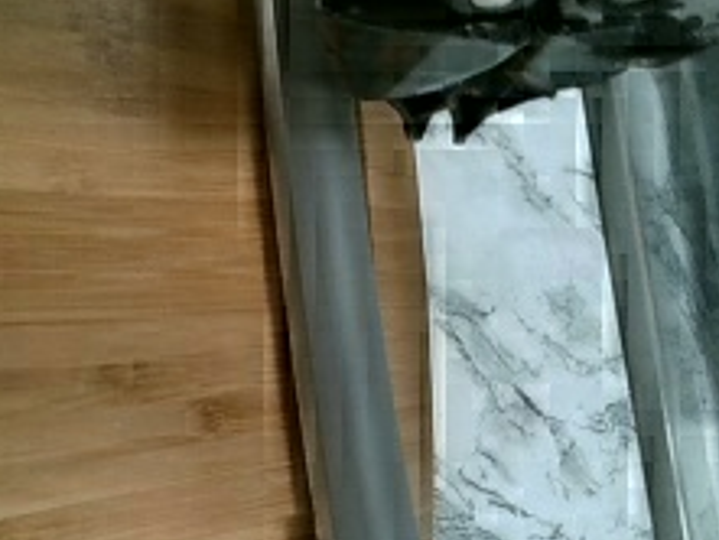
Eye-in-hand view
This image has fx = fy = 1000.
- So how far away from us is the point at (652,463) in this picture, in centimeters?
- 30.0 cm
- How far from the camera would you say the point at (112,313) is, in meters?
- 0.166 m
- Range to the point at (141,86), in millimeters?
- 180 mm
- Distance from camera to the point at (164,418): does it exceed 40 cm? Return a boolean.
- false
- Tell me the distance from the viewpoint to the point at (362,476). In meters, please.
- 0.180 m
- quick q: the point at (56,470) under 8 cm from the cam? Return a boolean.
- false
